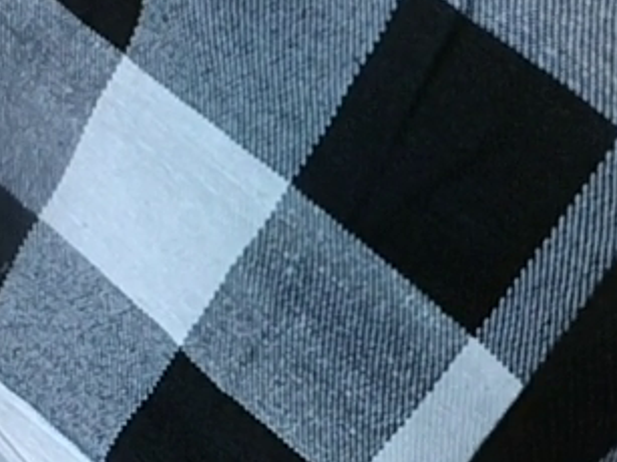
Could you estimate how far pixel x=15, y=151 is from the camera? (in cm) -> I'd estimate 13.4 cm.
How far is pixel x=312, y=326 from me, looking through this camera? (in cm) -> The camera is 11.4 cm from pixel x=312, y=326.
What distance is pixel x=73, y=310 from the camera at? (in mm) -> The depth is 136 mm.
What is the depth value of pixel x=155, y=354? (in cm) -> Approximately 13.1 cm.
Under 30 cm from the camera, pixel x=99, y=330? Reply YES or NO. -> YES.
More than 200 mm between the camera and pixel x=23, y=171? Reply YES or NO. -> NO.
